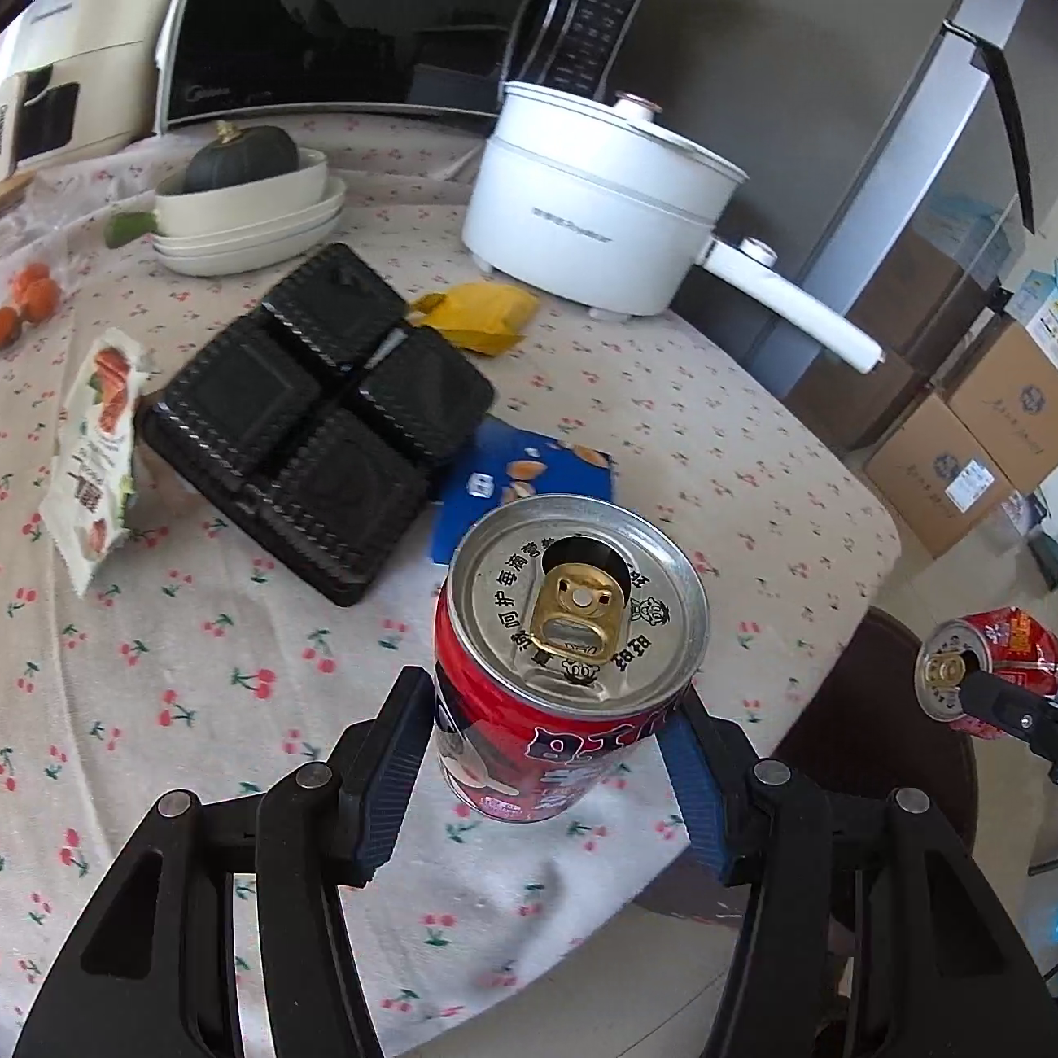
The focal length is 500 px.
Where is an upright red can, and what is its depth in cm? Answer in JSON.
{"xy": [561, 675], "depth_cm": 8.0}
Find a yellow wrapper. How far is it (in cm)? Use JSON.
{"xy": [478, 318], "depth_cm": 29.8}
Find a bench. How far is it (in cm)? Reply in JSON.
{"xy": [153, 651], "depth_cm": 14.7}
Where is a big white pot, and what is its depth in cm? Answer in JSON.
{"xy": [602, 219], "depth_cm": 32.6}
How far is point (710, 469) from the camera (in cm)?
31.1
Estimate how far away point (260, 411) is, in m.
0.145
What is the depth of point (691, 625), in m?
0.091
